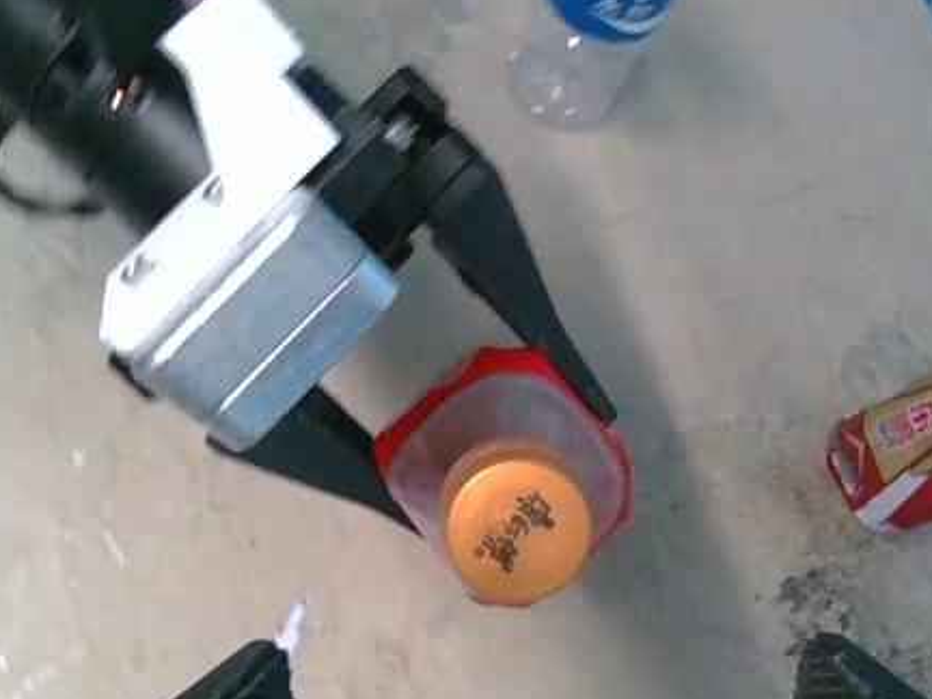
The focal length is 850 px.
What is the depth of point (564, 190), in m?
0.462
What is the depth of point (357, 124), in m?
0.144
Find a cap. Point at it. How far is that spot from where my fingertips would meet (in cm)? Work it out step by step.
Where the fingertips would meet: pixel (544, 680), depth ≈ 9.6 cm
Cap: pixel (518, 521), depth ≈ 16.3 cm
Ahead = object depth - fingertip depth = 16.3 - 9.6 = 6.7 cm
Right of the fingertips ≈ -0.4 cm
Down from the fingertips ≈ -0.8 cm
Distance = √(ahead² + right² + down²) = √(6.7² + (-0.4)² + (-0.8)²) = 6.8 cm
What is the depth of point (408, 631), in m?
0.352
